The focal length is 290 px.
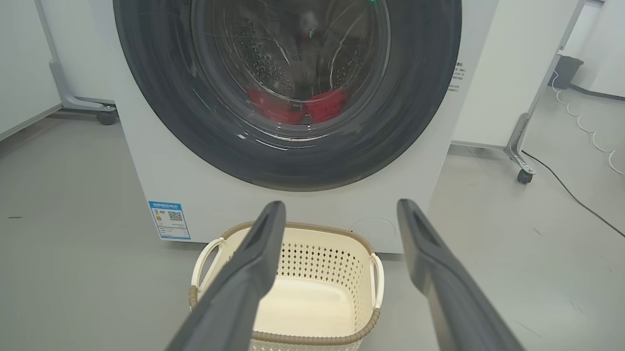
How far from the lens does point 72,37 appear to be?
87.4 centimetres

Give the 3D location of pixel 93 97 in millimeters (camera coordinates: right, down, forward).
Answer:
(-738, -263, 987)

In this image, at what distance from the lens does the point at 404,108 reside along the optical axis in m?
0.409

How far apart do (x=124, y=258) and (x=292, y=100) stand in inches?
18.50

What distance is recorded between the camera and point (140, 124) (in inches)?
18.81

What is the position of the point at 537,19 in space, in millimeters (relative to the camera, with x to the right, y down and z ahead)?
(715, -496, 800)

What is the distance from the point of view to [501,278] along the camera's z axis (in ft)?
2.064

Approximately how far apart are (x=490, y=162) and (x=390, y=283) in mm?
767

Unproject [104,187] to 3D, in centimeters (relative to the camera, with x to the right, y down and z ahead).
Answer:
(-54.3, 3.1, 78.1)

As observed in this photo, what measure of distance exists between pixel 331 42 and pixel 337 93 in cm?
8.5

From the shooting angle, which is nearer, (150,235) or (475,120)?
(150,235)

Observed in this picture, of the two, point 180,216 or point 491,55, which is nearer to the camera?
point 180,216

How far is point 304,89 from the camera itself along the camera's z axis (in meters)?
0.500

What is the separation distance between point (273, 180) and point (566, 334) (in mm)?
645

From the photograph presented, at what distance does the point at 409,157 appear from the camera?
48.2 centimetres

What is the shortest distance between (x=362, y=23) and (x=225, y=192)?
1.227 feet

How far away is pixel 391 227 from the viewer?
57.6cm

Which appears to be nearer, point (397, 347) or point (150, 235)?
point (397, 347)

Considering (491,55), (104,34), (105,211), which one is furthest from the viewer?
(491,55)

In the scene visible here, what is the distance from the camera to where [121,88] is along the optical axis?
444 mm

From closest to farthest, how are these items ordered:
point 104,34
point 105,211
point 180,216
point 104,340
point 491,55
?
point 104,34
point 104,340
point 180,216
point 105,211
point 491,55

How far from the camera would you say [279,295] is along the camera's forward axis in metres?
0.559

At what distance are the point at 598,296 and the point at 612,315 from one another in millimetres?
46
